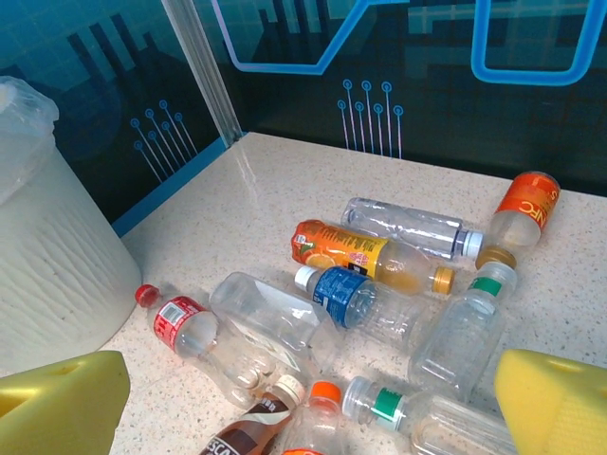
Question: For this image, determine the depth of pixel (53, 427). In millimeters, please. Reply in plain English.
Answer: Estimated at 69 millimeters.

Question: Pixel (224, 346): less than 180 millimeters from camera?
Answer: No

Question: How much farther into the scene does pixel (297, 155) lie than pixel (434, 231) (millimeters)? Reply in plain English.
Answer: Close to 278 millimeters.

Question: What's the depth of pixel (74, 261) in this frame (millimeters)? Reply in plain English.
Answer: The depth is 456 millimeters.

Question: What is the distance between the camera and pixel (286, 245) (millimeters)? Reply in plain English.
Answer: 567 millimeters.

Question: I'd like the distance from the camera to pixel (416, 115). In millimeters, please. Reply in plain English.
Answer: I'd say 596 millimeters.

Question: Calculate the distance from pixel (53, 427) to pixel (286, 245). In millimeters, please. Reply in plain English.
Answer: I get 499 millimeters.

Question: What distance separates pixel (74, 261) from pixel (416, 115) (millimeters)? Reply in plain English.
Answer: Estimated: 535 millimeters.

